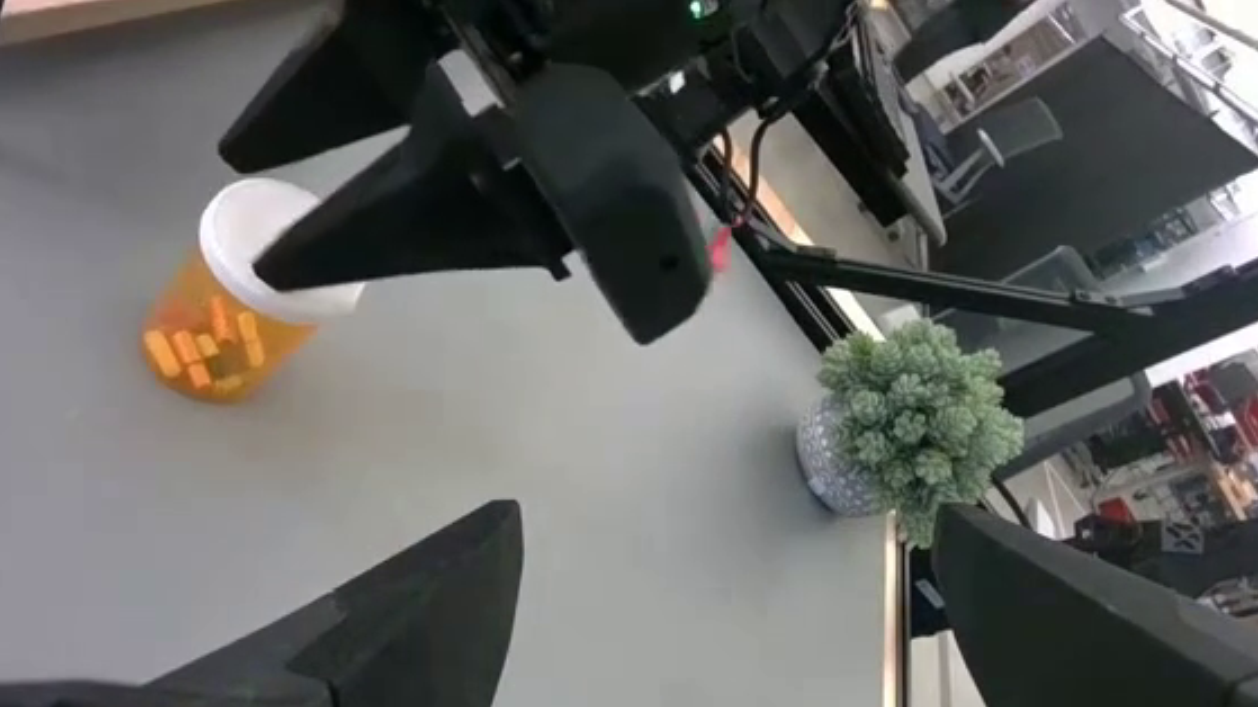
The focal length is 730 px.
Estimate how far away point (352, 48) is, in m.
0.211
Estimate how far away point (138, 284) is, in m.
0.234
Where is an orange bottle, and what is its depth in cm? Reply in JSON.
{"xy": [221, 332], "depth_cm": 20.7}
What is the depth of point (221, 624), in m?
0.210
